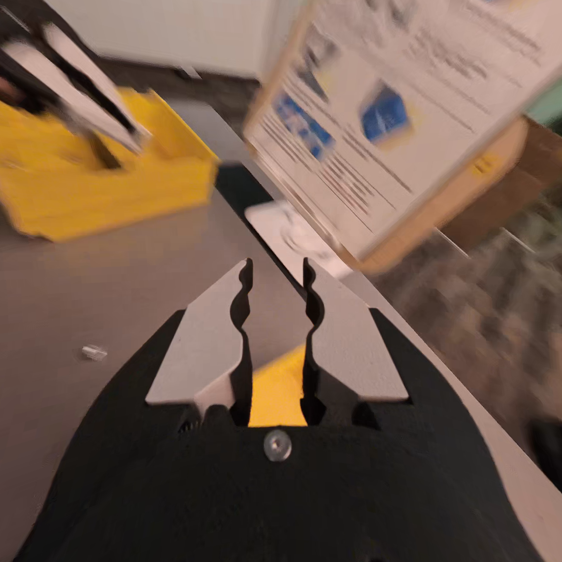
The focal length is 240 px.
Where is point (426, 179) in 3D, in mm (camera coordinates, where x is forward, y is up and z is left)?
(280, 120, -172)

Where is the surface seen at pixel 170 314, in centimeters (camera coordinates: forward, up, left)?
(35.3, -5.1, 16.5)

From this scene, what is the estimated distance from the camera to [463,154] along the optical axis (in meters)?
0.26

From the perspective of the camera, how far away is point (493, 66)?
9.15 inches

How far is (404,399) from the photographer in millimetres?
63

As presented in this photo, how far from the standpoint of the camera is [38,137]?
1.328ft

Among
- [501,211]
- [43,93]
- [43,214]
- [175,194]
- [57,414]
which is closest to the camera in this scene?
[43,93]

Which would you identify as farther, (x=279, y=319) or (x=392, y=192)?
(x=279, y=319)

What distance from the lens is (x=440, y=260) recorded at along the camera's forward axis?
81.76 inches

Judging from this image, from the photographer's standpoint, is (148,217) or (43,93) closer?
(43,93)

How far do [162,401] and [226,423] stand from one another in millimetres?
19

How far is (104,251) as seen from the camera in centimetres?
37.3

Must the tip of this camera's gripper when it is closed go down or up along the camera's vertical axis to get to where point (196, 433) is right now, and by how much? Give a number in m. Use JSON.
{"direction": "down", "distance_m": 0.047}

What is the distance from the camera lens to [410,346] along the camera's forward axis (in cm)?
7.8

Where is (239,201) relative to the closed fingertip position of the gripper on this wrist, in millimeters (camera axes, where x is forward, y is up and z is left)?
(387, 170, 94)

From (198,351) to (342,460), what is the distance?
50mm

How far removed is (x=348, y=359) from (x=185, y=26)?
11.209 feet

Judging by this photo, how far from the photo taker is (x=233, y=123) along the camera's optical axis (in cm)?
223.6

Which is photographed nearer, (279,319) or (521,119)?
(521,119)

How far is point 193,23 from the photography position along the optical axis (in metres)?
2.27

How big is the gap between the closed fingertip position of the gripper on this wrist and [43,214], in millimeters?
358

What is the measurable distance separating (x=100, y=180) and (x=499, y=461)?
0.75m

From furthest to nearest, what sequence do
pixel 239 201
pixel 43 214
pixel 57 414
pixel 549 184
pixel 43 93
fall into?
pixel 549 184 → pixel 239 201 → pixel 43 214 → pixel 57 414 → pixel 43 93

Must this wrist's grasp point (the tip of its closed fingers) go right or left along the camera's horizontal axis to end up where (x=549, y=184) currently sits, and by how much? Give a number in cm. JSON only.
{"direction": "right", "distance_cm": 195.7}

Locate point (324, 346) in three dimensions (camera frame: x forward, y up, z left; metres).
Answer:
(0.078, -0.022, -0.015)

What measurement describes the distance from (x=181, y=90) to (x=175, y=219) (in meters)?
2.61

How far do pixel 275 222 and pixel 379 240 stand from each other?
272 millimetres
